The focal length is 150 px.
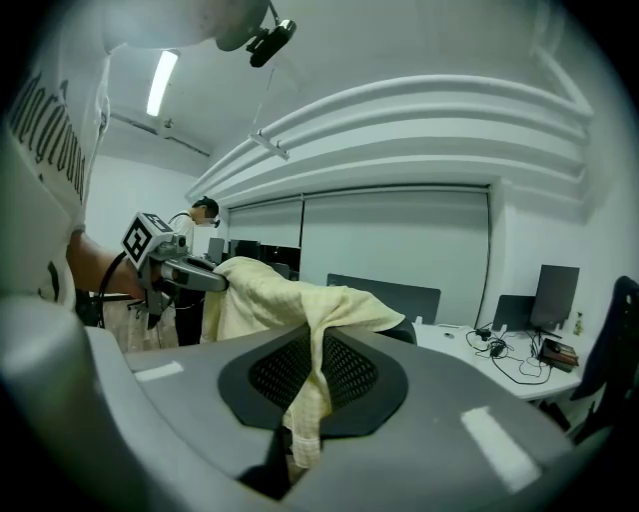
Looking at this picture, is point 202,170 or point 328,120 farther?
point 202,170

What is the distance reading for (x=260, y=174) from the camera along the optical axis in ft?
5.050

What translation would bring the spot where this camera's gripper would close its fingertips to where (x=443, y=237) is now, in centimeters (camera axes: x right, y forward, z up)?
(94.2, 85.1, 16.8)

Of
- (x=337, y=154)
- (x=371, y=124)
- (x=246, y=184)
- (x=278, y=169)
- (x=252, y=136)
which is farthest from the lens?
(x=246, y=184)

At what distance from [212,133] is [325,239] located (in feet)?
9.687

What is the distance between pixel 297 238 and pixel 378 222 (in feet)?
2.887

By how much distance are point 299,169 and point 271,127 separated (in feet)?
1.786

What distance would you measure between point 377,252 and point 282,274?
0.884 metres

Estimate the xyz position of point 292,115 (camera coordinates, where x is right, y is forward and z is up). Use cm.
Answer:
(-17.9, 74.8, 86.2)

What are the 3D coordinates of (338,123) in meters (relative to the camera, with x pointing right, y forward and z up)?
(0.118, 0.786, 0.821)

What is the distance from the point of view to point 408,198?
1.086m

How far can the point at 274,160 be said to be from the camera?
1.495 metres

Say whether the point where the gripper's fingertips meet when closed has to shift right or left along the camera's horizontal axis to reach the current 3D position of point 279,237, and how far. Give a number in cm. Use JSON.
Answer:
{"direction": "left", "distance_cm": 49.8}

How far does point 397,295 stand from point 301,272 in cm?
102.6

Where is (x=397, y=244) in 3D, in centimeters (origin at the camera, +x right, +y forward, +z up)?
(62.5, 114.2, 6.6)

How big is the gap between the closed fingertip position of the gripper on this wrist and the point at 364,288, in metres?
0.977

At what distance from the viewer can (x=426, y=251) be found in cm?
102.7

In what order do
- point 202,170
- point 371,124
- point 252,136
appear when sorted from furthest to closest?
point 202,170, point 252,136, point 371,124

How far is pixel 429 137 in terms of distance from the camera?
28.90 inches

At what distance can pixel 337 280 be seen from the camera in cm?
109.4

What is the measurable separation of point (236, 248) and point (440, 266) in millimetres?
1990

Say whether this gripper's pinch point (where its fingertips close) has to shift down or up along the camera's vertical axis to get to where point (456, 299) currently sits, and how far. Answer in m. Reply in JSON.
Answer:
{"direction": "down", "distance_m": 0.305}

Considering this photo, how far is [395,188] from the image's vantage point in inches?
43.90

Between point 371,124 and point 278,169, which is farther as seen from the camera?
point 278,169

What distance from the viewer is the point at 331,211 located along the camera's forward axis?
143.9 cm

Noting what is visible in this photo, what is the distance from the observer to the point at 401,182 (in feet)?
3.524
